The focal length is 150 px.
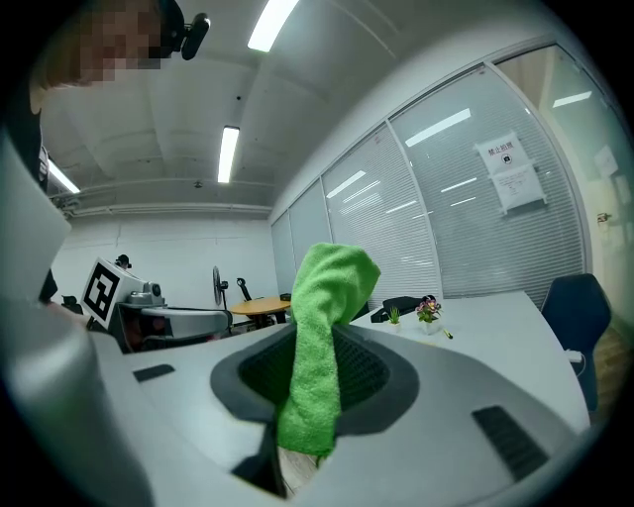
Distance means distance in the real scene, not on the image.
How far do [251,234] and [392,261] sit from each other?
324.0 centimetres

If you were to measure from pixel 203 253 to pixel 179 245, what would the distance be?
1.843 ft

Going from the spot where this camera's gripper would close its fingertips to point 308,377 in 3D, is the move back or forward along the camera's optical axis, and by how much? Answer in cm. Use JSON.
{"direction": "back", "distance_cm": 2.0}

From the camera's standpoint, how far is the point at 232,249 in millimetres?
3168

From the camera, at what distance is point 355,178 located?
1487 mm

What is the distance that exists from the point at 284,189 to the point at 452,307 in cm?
311.7

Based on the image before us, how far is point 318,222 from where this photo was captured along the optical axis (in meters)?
2.071

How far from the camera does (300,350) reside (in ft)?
0.304

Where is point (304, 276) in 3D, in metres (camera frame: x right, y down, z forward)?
(-0.010, 0.021, 0.122)

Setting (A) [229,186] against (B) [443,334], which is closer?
(B) [443,334]

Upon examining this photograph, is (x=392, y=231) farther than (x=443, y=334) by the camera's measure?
Yes

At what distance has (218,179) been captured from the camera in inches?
85.13

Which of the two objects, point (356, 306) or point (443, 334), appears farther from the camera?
point (443, 334)

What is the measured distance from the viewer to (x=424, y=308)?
0.543 meters

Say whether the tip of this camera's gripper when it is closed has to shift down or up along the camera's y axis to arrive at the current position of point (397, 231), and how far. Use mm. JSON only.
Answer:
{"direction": "up", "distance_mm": 225}

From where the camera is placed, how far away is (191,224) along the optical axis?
2.739 metres

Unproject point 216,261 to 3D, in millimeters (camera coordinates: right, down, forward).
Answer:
(-2200, 226, 2924)

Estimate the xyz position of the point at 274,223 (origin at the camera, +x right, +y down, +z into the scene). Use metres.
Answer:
(-1.005, -0.681, 3.486)

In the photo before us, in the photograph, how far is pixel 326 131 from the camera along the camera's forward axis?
5.809 feet

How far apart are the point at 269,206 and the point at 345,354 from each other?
388.5 centimetres

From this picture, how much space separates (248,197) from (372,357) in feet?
13.366

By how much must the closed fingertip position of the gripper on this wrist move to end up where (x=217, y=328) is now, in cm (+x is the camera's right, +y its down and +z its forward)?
(-9.7, 2.7, 2.3)

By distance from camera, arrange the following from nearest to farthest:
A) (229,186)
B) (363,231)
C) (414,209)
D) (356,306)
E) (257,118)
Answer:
(356,306), (414,209), (363,231), (257,118), (229,186)

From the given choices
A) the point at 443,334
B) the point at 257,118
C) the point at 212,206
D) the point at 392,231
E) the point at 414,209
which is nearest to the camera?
the point at 443,334

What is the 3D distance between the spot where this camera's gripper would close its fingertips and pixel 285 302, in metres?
1.958

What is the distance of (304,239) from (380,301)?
1509 mm

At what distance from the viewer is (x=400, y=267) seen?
1.157m
